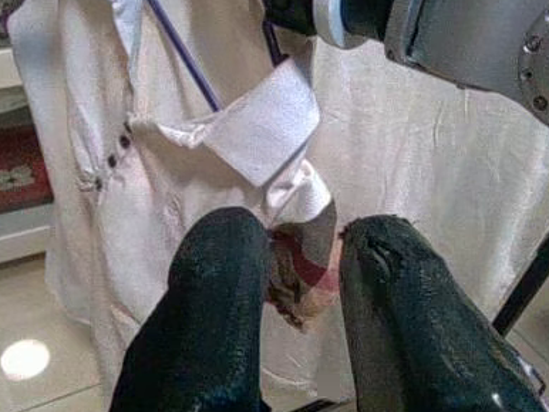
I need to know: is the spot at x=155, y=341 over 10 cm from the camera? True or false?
false
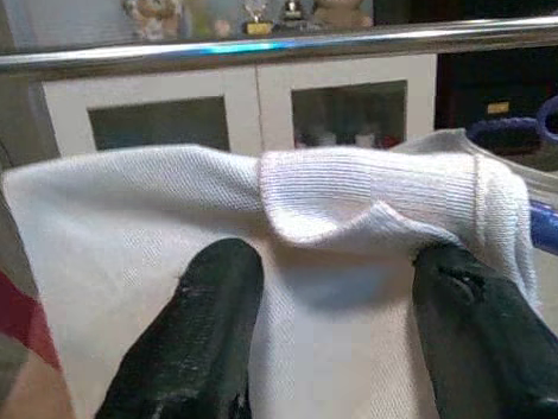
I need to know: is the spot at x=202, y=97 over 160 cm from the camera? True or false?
false
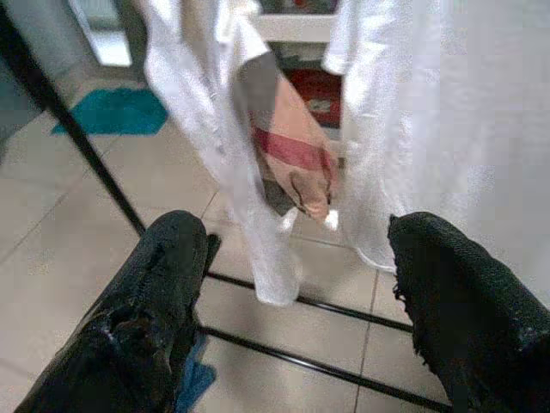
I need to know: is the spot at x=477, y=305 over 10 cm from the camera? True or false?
false
